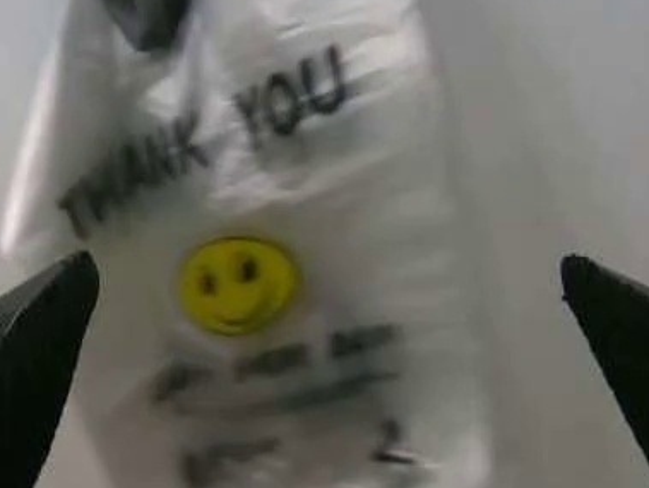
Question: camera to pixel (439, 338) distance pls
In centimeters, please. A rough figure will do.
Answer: About 38 cm

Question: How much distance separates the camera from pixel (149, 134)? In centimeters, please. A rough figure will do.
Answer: About 40 cm

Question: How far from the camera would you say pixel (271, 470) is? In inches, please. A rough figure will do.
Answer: About 18 in

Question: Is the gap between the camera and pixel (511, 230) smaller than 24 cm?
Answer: No

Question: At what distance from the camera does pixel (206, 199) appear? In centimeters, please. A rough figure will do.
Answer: About 40 cm

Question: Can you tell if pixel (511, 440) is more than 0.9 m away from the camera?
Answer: No

